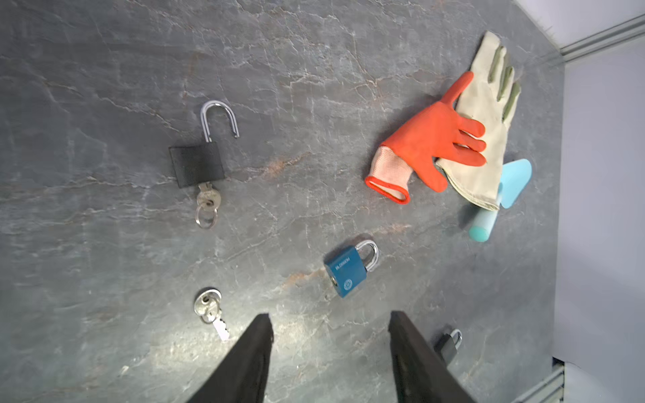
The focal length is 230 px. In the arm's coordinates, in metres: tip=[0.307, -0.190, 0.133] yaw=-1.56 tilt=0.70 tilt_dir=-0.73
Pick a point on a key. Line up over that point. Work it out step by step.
Key: at (208, 199)
Going straight down, the gripper lands at: (255, 264)
Gap right in the picture ~ -0.038 m
Gap up in the picture ~ 0.053 m
Picture right, in the arm's axes = (cos(yaw), sin(yaw)) = (cos(-1.56), sin(-1.56)) = (0.011, -1.000)
Picture up, in the arm's axes = (-sin(yaw), cos(yaw)) = (1.000, 0.011)
Move = gap right * picture right + gap up * picture up = -0.038 * (0.011, -1.000) + 0.053 * (1.000, 0.011) = (0.053, 0.039) m
Target = tip + move = (0.307, -0.190) + (0.053, 0.039) = (0.360, -0.151) m
Distance to move = sqrt(0.053**2 + 0.039**2) = 0.066 m
Lined up before moving (within 0.02 m)? 0.066 >= 0.02, so no
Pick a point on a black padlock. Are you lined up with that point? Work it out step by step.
Black padlock: at (197, 164)
Going straight down, the gripper lands at: (255, 264)
Gap right in the picture ~ -0.046 m
Gap up in the picture ~ 0.079 m
Picture right, in the arm's axes = (cos(yaw), sin(yaw)) = (cos(-1.56), sin(-1.56)) = (0.011, -1.000)
Picture up, in the arm's axes = (-sin(yaw), cos(yaw)) = (1.000, 0.011)
Move = gap right * picture right + gap up * picture up = -0.046 * (0.011, -1.000) + 0.079 * (1.000, 0.011) = (0.078, 0.047) m
Target = tip + move = (0.307, -0.190) + (0.078, 0.047) = (0.385, -0.143) m
Distance to move = sqrt(0.078**2 + 0.047**2) = 0.091 m
Lined up (within 0.02 m)? 0.091 >= 0.02, so no
